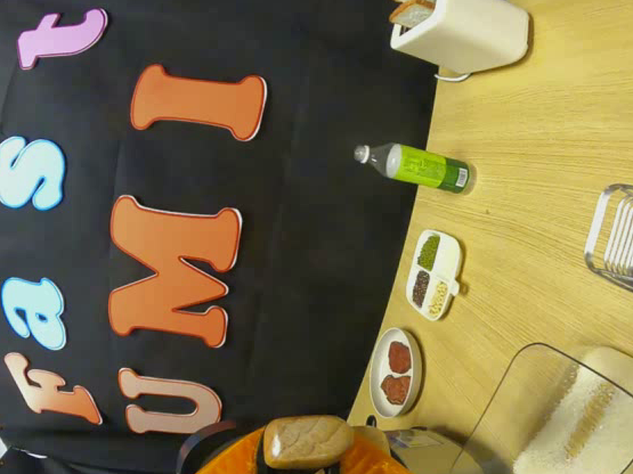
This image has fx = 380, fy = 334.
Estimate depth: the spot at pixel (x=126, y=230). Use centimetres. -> 75.6 cm.
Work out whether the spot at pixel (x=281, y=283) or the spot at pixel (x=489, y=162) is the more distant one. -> The spot at pixel (x=281, y=283).
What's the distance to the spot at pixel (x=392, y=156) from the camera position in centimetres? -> 54.2 cm.
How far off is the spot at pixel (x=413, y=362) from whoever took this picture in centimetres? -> 61.3 cm.
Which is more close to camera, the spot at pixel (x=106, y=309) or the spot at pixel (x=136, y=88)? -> The spot at pixel (x=136, y=88).
